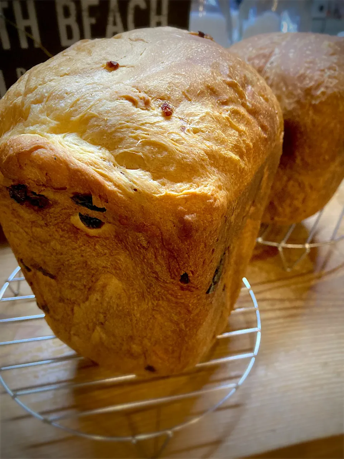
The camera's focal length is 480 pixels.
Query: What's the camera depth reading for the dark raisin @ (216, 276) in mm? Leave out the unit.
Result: 218
